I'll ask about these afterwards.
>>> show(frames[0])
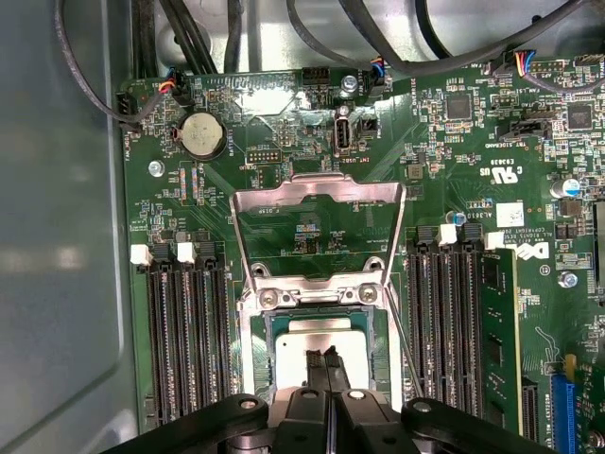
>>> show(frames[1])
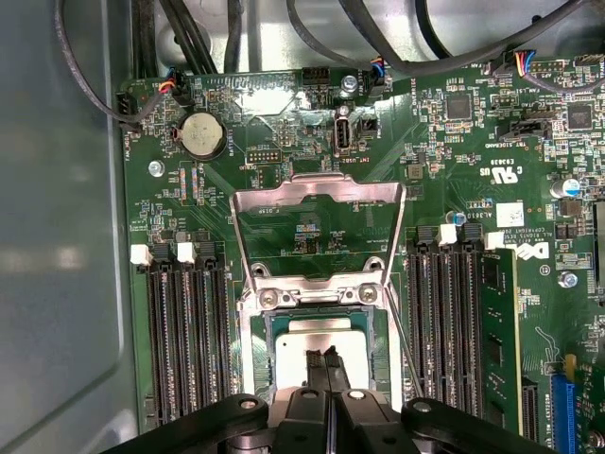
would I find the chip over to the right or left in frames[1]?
Right.
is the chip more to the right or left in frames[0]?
Right.
